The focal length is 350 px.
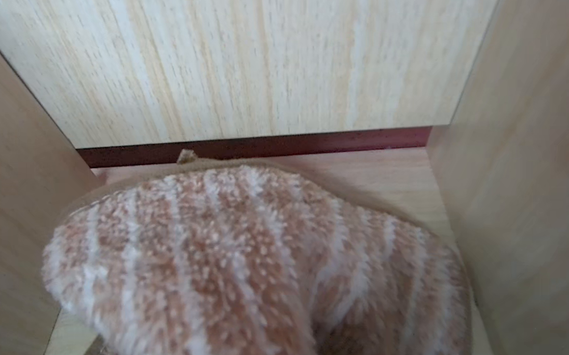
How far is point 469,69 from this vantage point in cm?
14.9

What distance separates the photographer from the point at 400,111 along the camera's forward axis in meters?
0.164

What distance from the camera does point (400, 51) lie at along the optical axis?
14.2 cm

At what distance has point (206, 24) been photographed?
0.128 metres

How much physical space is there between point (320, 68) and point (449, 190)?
84 mm

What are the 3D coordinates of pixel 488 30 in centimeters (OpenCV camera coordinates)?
(7.5, -5.0, 13.5)

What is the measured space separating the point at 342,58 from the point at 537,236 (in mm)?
88

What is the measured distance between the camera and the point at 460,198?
0.535 feet

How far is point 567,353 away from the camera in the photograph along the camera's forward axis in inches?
4.16

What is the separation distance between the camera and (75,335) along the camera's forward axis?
146mm

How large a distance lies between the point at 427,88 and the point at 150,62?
4.58 inches

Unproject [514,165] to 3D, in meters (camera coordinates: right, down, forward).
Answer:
(0.078, -0.004, 0.124)

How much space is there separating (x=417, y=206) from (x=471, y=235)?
0.096 ft

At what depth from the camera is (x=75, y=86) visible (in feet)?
0.466

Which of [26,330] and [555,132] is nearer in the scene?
[555,132]

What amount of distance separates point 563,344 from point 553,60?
7.7cm

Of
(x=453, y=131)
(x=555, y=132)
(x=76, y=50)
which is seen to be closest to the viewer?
(x=555, y=132)

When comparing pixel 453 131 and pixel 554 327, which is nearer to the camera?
pixel 554 327

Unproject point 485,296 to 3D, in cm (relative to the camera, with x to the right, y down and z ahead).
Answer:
(8.1, 4.5, 14.6)

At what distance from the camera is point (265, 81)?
0.485 feet

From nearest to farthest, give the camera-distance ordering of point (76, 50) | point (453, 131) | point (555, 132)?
point (555, 132) < point (76, 50) < point (453, 131)

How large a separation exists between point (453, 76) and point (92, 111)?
157 millimetres
